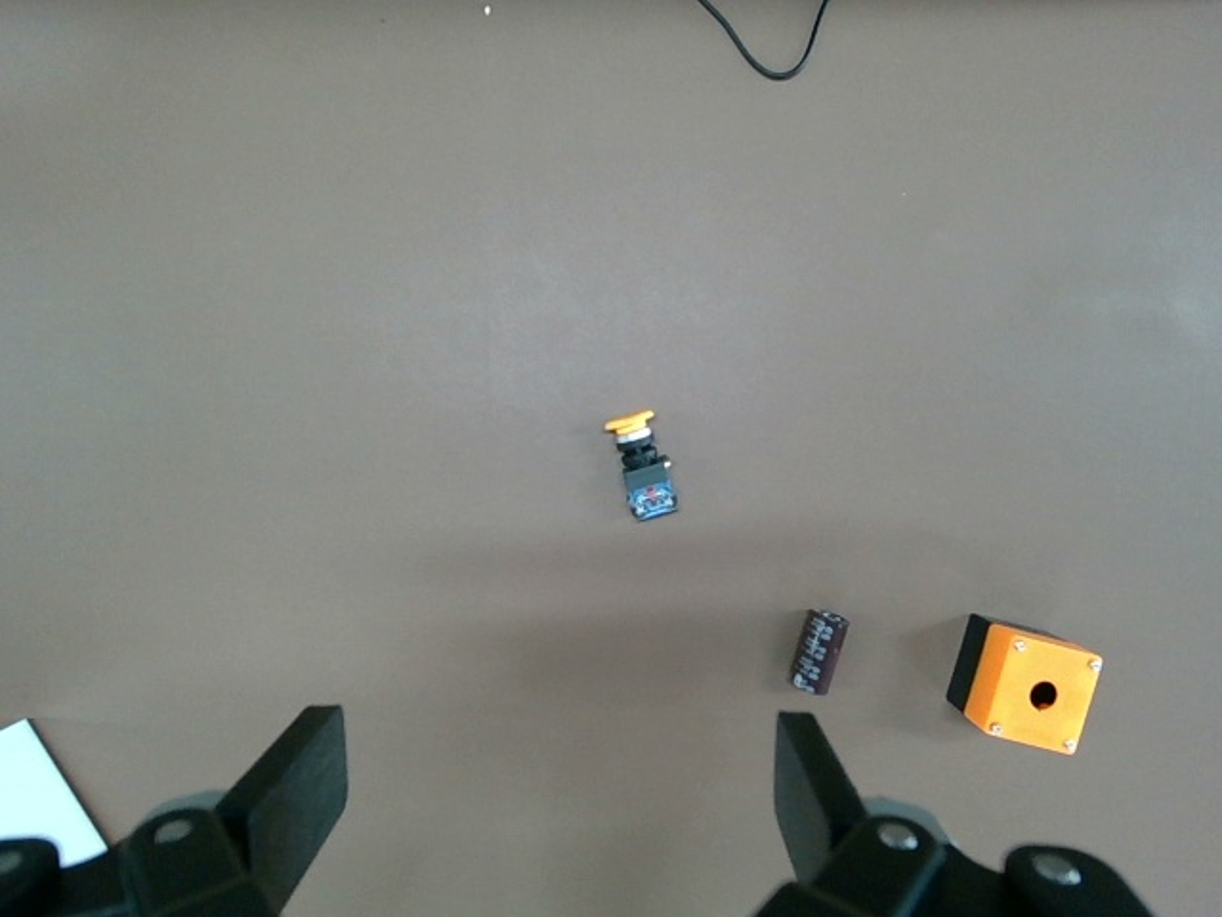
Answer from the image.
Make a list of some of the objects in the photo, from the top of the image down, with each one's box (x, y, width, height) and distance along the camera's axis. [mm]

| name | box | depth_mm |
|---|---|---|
| black cylindrical capacitor | [790, 609, 60, 86] | 571 |
| yellow push button switch | [947, 615, 155, 140] | 541 |

